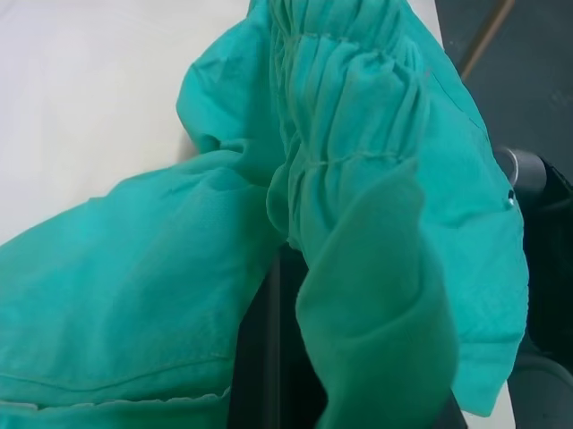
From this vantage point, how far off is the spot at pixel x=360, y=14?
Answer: Around 8.2 cm.
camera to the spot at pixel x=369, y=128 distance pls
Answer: Somewhere near 7.2 cm.
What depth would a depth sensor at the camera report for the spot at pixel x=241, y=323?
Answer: Its depth is about 7.2 cm.
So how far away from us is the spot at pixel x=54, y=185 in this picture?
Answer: About 21.2 cm.
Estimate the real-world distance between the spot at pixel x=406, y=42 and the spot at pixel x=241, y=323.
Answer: approx 7.3 cm
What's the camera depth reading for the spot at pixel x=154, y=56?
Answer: The spot at pixel x=154, y=56 sits about 26.8 cm away.
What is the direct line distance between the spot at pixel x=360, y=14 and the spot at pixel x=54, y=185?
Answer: 20.6 cm
